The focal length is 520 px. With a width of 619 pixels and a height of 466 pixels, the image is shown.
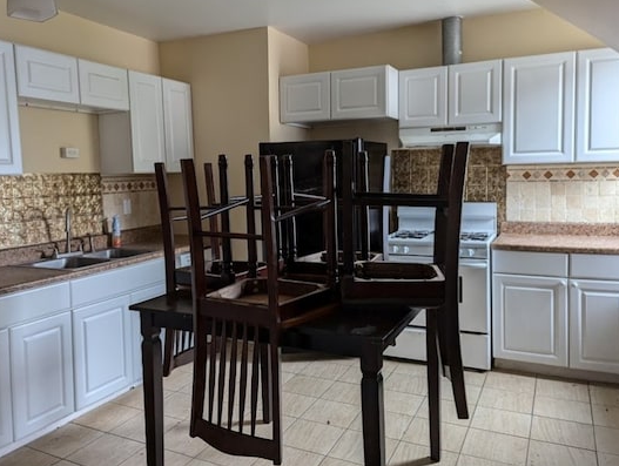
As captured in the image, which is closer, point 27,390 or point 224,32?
point 27,390

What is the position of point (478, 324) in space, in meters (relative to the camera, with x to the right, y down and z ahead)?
(1.13, 0.61, 3.53)

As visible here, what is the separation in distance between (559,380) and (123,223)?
10.8ft

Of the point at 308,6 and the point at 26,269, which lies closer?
the point at 26,269

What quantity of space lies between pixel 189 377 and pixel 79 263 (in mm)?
1073

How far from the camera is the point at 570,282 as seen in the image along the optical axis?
10.9 ft

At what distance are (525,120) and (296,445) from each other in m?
2.56

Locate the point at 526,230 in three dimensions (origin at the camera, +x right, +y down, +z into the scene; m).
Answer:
(1.61, -0.02, 3.93)

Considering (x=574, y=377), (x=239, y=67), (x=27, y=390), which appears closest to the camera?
(x=27, y=390)

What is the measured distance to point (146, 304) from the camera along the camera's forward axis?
2.01 metres

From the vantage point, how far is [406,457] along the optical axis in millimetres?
2578

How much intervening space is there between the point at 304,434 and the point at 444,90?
8.27 ft

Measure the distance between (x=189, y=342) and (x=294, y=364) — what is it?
1.13 meters

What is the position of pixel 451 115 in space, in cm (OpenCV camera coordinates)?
(102, -85, 375)

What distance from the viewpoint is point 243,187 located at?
165 inches

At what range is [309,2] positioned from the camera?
3418 mm

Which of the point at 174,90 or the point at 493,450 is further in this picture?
the point at 174,90

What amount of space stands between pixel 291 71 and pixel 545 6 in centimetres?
201

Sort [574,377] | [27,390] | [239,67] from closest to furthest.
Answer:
[27,390] < [574,377] < [239,67]

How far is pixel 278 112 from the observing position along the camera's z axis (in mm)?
4094

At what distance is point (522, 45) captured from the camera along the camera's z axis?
381 cm

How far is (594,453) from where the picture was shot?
103 inches

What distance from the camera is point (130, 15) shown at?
3.55 metres
